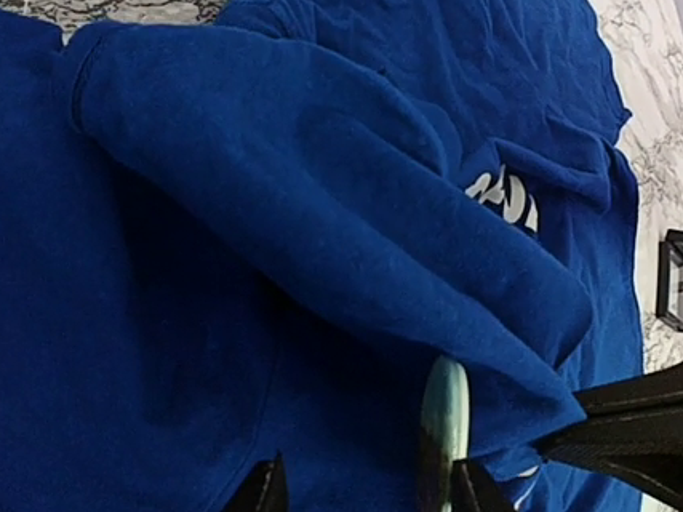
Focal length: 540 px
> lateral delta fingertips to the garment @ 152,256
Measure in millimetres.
Left: 60 millimetres
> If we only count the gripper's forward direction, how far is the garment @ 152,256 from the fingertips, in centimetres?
6.1 centimetres
